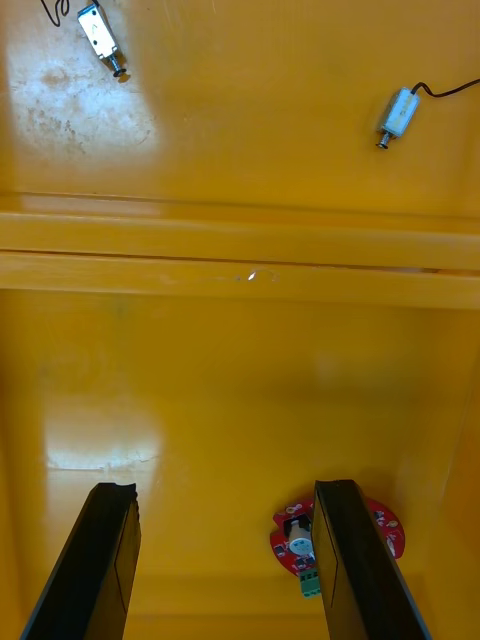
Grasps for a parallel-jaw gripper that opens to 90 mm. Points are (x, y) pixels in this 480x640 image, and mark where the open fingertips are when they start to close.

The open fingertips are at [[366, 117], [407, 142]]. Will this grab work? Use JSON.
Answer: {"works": true}

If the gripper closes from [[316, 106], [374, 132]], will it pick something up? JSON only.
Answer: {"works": false, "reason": "finger_hits_object"}

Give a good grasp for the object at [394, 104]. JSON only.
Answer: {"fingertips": [[364, 106], [419, 135]]}

